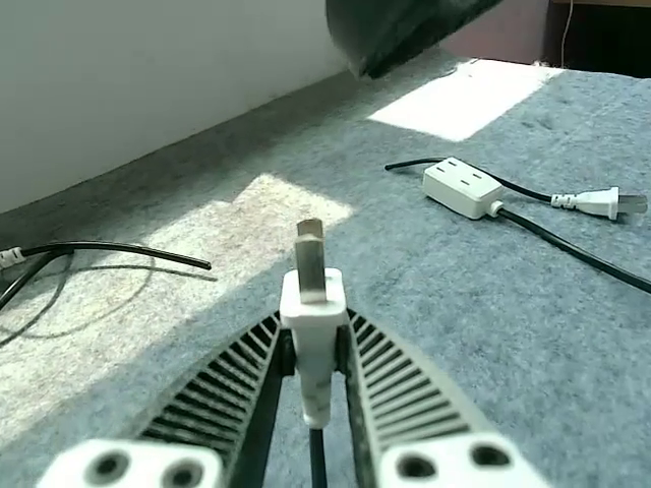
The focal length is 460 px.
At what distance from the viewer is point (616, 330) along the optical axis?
9.70 inches

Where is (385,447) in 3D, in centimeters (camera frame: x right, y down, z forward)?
(1.0, 3.5, 7.9)

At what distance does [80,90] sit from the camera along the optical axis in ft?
1.542

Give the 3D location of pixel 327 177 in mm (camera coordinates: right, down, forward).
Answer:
(1, -69, 464)

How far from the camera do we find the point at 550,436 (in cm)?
20.2

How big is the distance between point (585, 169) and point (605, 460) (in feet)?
0.933

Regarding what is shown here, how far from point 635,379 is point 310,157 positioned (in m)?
0.373

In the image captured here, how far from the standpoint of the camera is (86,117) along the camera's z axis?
48.4cm

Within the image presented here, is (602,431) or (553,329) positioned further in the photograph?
(553,329)

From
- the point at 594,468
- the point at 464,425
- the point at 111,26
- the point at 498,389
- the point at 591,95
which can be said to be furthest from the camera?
the point at 591,95

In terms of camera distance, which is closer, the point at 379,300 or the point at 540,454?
the point at 540,454

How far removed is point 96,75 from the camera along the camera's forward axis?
47.4 centimetres

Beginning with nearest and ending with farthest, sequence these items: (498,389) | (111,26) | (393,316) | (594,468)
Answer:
1. (594,468)
2. (498,389)
3. (393,316)
4. (111,26)

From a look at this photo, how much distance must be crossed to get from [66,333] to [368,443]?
295 millimetres

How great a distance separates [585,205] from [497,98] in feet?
0.978

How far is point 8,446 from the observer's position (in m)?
0.239

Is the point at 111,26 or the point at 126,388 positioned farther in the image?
the point at 111,26

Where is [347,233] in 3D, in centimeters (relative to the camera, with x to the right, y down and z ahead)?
(1.7, -1.0, 36.9)

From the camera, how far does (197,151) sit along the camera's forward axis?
578 mm

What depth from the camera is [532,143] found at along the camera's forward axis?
1.507 feet

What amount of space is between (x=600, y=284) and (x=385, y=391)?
242 millimetres

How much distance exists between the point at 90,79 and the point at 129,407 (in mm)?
366

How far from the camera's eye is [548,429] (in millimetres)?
205
